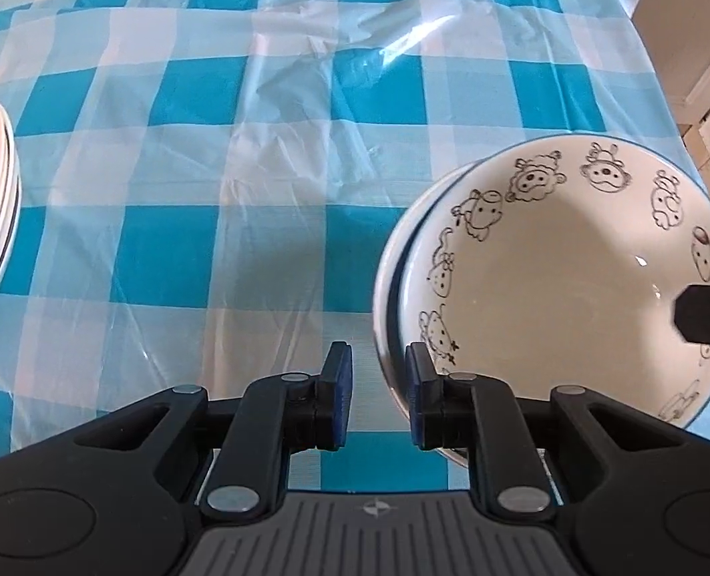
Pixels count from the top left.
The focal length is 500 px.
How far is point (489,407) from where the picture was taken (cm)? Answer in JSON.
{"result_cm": 8.9}
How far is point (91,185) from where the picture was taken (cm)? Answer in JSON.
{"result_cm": 25.5}
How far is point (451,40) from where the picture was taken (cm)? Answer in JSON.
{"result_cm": 28.4}
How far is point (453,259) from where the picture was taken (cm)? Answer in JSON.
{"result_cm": 16.7}
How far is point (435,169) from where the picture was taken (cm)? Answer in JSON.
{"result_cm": 25.4}
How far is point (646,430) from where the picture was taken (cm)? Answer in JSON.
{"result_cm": 7.6}
